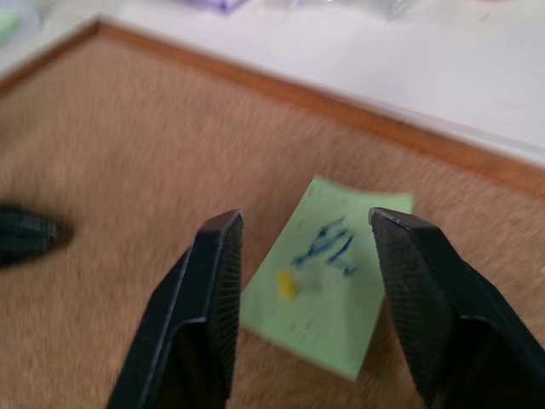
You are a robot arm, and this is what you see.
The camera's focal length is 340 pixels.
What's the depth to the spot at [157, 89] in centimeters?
23.2
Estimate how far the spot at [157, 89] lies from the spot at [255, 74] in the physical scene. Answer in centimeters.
6.9
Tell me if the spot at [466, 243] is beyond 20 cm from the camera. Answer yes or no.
no
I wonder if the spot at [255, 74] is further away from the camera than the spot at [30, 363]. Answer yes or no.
yes
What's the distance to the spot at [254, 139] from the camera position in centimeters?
19.6
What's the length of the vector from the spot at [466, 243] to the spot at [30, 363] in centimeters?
18.9
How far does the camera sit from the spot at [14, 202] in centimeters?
18.1
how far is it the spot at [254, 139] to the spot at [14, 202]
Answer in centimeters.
13.7
